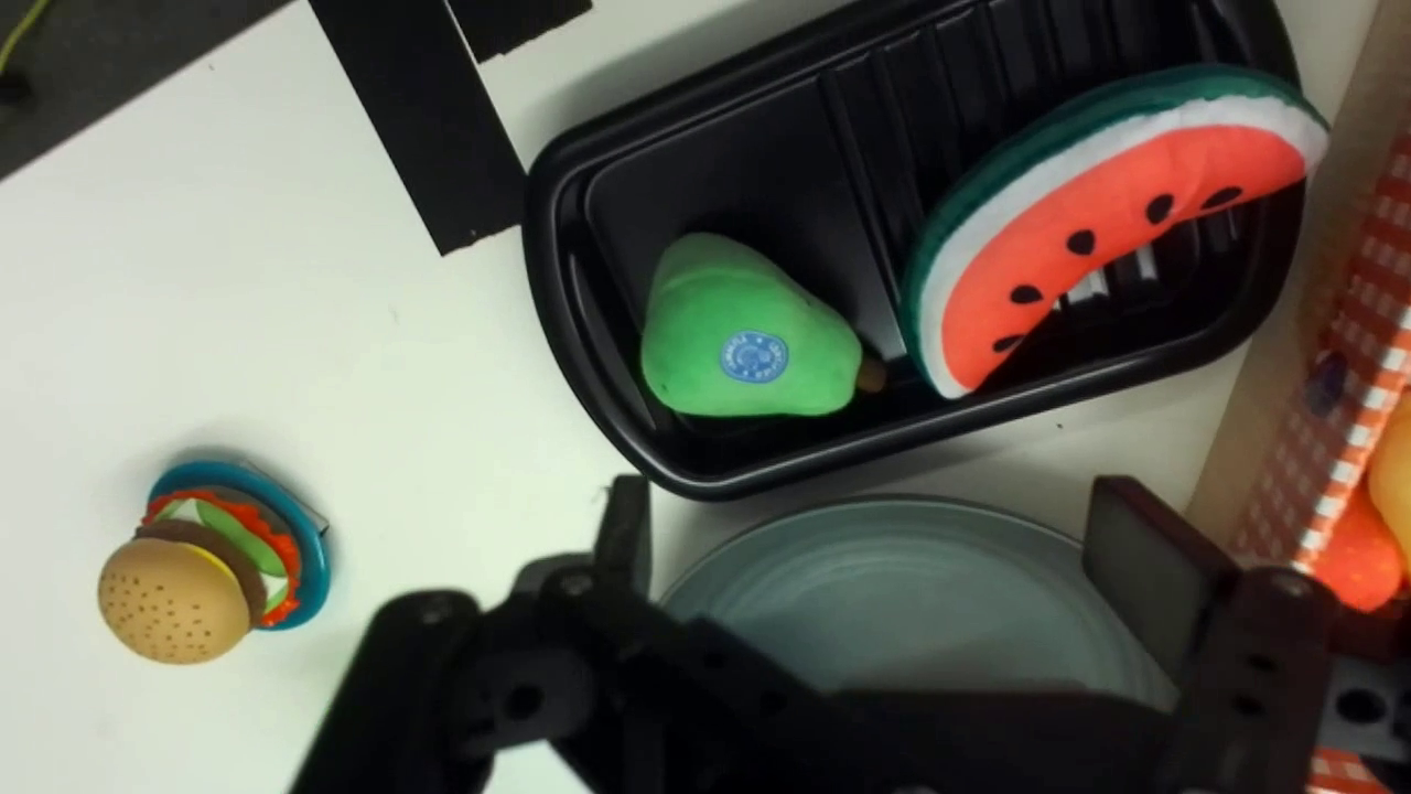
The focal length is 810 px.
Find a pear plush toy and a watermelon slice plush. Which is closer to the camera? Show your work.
Pear plush toy: at (752, 354), depth ≈ 26.1 cm
Watermelon slice plush: at (1183, 141), depth ≈ 22.2 cm
Depths: 22.2 < 26.1
Closer to the camera: watermelon slice plush
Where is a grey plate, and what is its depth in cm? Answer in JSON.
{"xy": [898, 593], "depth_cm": 36.3}
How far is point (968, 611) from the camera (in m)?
0.36
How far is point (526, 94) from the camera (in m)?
0.31
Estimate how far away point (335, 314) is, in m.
0.36
